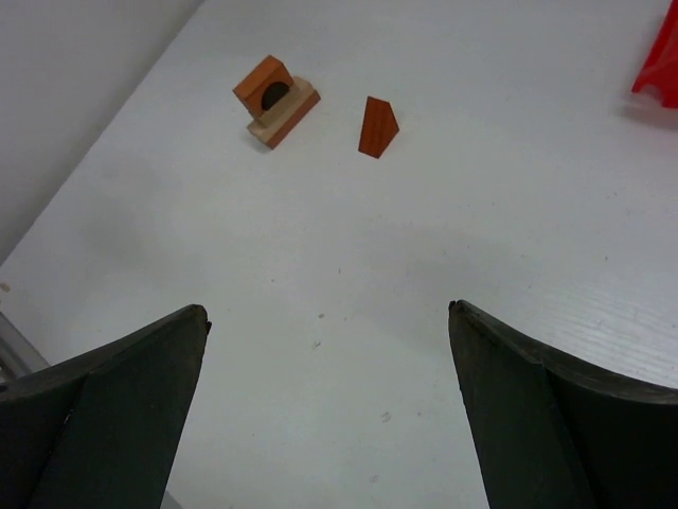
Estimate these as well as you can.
- Between the spot at 220,448 and the spot at 11,340, which is nearer the lens?
- the spot at 220,448
- Say the depth of the spot at 493,85. (in centimetres)
- Depth: 42.8 cm.
- Could you estimate how far the spot at 575,138 is from the camera? (in centimetres)
- 37.1 cm from the camera.
- Report the depth value at the spot at 372,224. (in centimetres)
- The camera is 41.3 cm from the spot at 372,224.
- Report the depth difference of the spot at 434,16 with respect to the spot at 576,180. (in centimetres)
- By about 14.7 cm.
